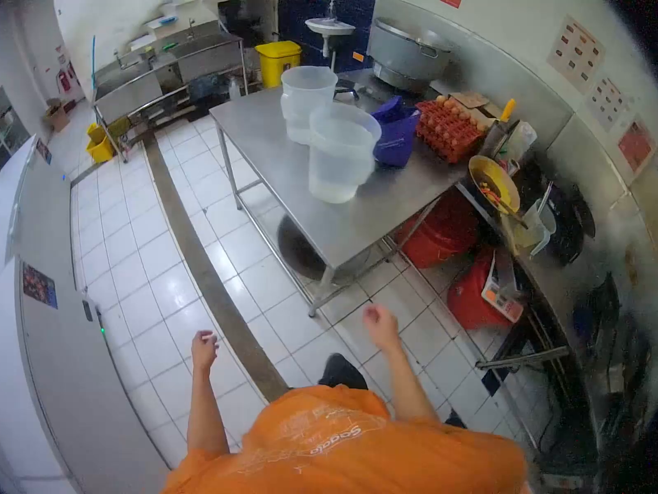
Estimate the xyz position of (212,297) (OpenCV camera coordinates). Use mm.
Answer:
(-715, 313, 1425)

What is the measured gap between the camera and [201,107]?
191.1cm

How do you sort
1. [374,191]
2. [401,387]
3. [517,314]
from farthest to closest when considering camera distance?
1. [517,314]
2. [374,191]
3. [401,387]

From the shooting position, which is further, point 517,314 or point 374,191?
point 517,314

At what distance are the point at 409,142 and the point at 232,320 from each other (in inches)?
51.19

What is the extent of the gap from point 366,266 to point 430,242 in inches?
16.76

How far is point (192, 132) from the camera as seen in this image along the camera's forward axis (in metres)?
1.943

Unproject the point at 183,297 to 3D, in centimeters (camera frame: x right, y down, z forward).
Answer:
(-91.6, 32.3, 139.5)

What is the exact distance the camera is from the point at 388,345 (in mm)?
502

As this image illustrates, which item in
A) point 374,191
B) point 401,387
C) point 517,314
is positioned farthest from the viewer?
point 517,314

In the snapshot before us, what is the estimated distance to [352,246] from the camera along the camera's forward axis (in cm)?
88.2

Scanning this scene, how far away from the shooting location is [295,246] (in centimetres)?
153.8

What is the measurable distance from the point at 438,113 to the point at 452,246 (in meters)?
0.761

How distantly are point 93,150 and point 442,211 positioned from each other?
302.0cm

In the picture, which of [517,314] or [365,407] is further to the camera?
[517,314]

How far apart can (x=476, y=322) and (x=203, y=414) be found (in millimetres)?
1653

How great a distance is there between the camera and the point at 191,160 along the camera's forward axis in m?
1.797

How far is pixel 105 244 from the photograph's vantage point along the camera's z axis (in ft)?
4.628

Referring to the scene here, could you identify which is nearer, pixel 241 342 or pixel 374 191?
pixel 374 191

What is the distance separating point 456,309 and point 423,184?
3.274ft

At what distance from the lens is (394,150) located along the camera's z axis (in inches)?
34.17

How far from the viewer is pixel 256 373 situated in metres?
1.289

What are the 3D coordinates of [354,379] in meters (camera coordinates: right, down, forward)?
(0.091, 0.432, 0.748)
